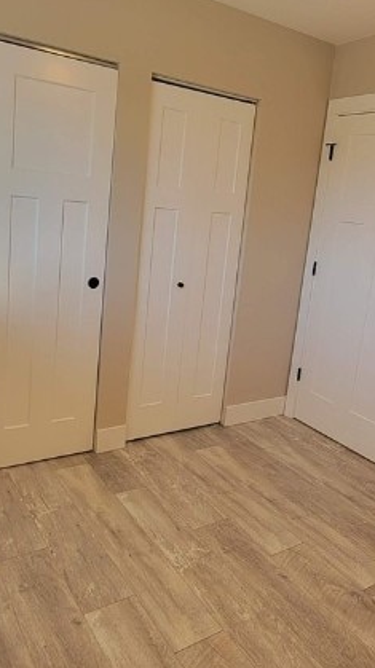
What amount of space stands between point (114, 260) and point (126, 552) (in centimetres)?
138

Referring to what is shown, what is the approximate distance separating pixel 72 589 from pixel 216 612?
529mm

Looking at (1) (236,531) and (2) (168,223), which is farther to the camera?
(2) (168,223)

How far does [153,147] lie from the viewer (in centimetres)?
252

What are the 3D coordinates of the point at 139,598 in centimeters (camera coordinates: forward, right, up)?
(185, -17, -95)

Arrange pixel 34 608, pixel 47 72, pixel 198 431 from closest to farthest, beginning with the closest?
1. pixel 34 608
2. pixel 47 72
3. pixel 198 431

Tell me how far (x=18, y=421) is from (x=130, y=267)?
0.98 meters

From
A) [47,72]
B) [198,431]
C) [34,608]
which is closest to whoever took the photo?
[34,608]

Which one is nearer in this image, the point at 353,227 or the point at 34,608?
the point at 34,608

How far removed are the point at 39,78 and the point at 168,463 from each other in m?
2.05

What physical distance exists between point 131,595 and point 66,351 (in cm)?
120

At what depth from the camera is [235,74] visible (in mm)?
2626

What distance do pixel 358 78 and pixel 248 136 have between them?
2.55 ft

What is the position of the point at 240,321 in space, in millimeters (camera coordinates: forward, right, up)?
(3141, 342, 95)

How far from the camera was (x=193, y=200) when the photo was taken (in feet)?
8.92

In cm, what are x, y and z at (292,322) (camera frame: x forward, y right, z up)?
(338, 73, 9)

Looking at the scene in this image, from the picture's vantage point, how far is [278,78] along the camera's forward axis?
279cm

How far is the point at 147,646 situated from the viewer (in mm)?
1664

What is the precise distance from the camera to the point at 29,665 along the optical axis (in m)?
1.57

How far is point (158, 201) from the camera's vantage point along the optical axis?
8.55 feet

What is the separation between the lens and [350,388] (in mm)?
3064

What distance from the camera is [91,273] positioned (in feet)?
8.25
